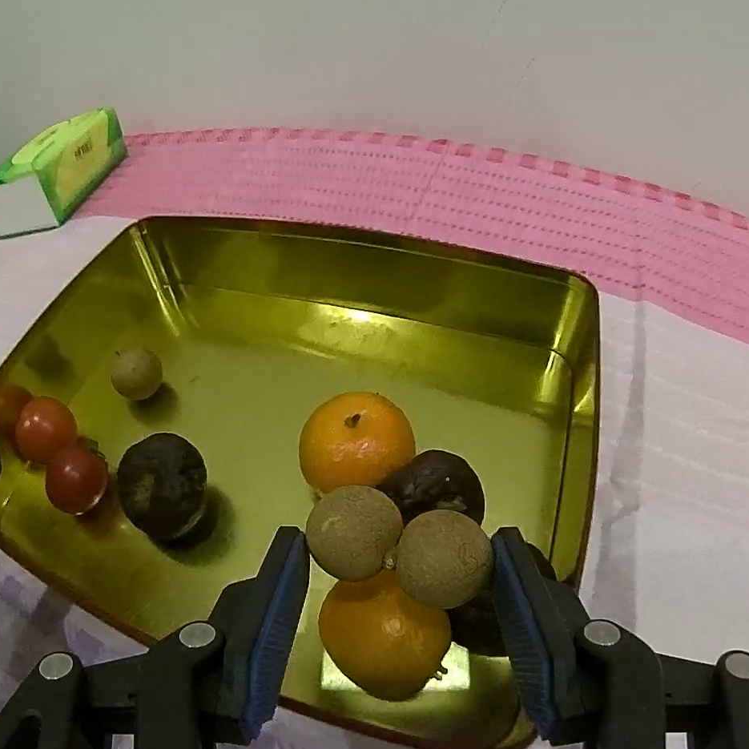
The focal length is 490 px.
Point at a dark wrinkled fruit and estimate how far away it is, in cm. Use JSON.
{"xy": [161, 478], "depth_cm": 15.8}
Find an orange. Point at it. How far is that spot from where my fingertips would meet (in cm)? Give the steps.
Where the fingertips would meet: pixel (400, 550), depth ≈ 12.9 cm
Orange: pixel (357, 438), depth ≈ 16.2 cm
Ahead = object depth - fingertip depth = 16.2 - 12.9 = 3.3 cm
Right of the fingertips ≈ -1.4 cm
Down from the fingertips ≈ -2.9 cm
Straight-line distance = √(ahead² + right² + down²) = √(3.3² + (-1.4)² + (-2.9)²) = 4.6 cm
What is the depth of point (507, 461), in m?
0.192
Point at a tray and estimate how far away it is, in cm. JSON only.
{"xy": [263, 319], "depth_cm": 24.3}
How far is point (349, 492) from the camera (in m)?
0.119
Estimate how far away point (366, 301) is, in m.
0.237
